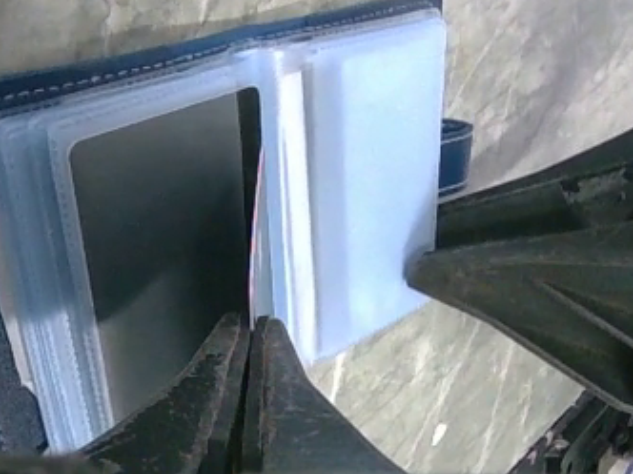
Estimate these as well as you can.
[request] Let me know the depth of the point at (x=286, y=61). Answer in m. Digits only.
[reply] 0.179
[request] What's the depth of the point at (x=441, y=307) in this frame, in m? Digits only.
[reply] 0.291
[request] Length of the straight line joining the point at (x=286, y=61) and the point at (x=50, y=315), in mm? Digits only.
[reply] 80
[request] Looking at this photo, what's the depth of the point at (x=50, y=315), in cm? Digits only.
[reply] 15.3
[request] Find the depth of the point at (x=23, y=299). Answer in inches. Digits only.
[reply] 5.9
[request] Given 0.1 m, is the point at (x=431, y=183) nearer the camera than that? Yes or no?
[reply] No
